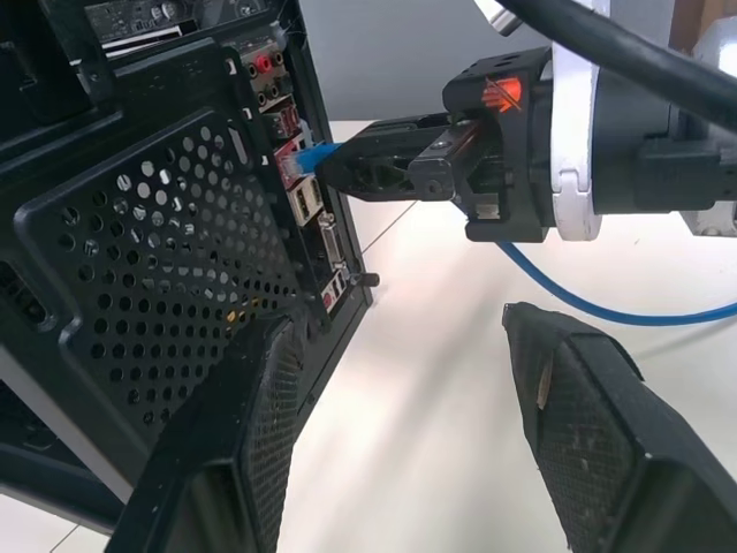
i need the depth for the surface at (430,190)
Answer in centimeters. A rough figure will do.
13 cm
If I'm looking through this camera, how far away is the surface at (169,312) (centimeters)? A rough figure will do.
16 cm
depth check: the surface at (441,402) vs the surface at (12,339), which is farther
the surface at (441,402)
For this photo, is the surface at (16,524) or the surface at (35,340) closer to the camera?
the surface at (35,340)
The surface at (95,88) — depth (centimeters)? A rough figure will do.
13 cm
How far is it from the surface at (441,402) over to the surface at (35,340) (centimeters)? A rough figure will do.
18 cm
